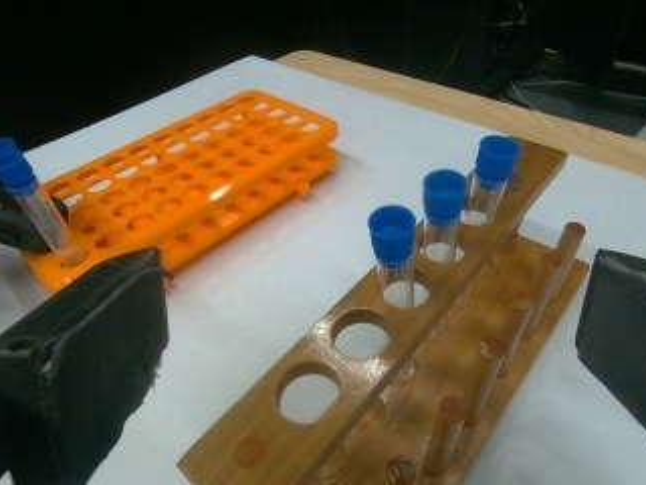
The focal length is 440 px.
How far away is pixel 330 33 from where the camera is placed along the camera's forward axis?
5.097 feet

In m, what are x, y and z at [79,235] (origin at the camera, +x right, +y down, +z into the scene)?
(-0.159, -0.005, 0.287)

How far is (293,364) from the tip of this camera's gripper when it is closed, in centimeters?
6.4

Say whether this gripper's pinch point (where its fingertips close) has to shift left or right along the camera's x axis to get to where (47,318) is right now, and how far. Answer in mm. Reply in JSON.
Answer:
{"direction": "left", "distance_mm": 49}

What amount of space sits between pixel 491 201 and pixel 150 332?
6.34 inches

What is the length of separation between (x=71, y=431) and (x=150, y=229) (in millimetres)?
239

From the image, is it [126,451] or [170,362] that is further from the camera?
[170,362]

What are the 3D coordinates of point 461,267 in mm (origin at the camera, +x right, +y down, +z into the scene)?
(59, 11, 187)

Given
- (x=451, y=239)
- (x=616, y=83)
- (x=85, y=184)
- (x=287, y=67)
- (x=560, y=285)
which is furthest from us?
(x=616, y=83)

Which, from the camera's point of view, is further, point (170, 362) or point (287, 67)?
point (287, 67)

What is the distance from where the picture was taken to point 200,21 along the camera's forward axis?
125.4 centimetres

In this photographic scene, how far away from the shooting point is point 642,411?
2.87 inches

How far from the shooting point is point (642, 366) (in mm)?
72

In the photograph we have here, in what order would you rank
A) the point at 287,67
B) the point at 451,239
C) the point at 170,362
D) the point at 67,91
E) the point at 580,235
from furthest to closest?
the point at 67,91
the point at 287,67
the point at 170,362
the point at 580,235
the point at 451,239

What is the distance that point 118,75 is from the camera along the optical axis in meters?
1.105

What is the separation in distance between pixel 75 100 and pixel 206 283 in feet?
3.154

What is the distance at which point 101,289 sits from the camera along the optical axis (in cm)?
6.9

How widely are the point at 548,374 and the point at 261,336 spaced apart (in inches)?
6.53

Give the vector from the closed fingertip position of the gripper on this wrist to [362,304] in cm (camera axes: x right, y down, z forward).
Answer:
(0.6, 1.8, 6.5)

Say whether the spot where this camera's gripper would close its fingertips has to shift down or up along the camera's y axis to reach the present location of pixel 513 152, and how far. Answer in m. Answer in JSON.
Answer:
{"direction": "up", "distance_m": 0.043}

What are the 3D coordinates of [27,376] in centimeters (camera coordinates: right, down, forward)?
(-3.8, 1.7, 5.6)

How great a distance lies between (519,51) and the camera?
1769 millimetres

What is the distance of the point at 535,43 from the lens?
184.8 cm

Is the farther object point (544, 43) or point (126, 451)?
point (544, 43)

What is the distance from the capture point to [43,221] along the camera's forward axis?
24.0 centimetres

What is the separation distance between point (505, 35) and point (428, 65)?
362mm

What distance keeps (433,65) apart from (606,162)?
1.285 m
